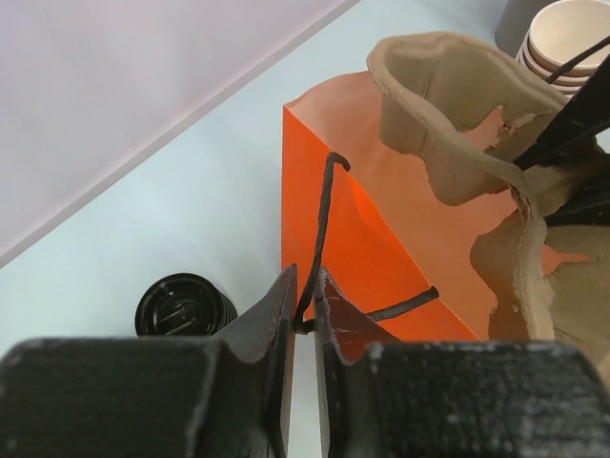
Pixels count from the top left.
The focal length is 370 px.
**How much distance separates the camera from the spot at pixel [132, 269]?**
50.8 cm

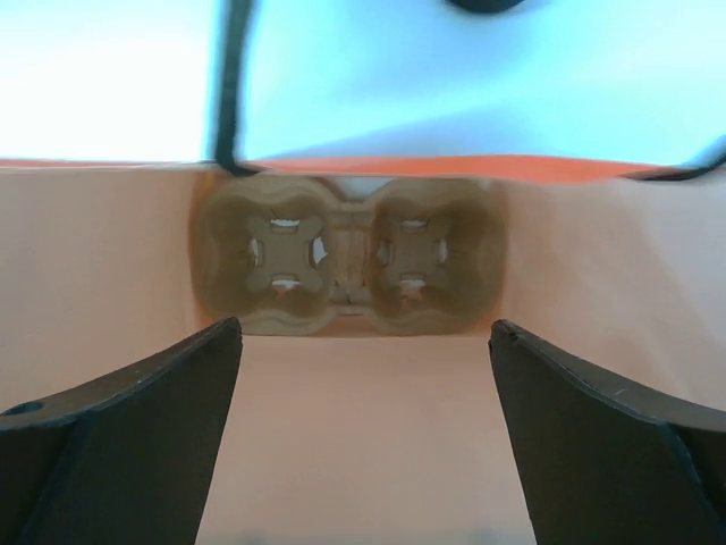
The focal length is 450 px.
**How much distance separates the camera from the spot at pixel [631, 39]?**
32.6 cm

